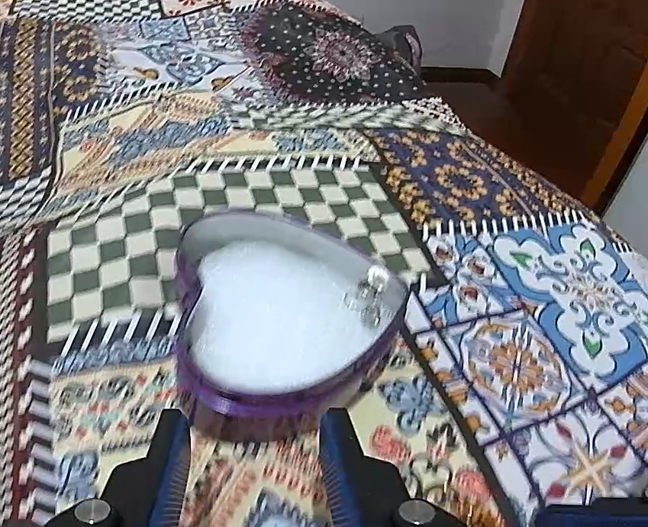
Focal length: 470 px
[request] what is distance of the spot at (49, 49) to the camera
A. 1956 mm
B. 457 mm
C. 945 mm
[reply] B. 457 mm
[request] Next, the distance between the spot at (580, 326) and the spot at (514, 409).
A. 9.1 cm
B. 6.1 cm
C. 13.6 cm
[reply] A. 9.1 cm
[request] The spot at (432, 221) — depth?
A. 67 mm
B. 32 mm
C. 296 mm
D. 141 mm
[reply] C. 296 mm
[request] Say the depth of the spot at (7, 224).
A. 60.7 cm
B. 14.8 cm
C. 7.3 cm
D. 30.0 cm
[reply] D. 30.0 cm
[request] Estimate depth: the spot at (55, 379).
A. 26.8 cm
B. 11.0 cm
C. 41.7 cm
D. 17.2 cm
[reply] D. 17.2 cm
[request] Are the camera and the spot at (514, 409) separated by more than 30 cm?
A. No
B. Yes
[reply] A. No
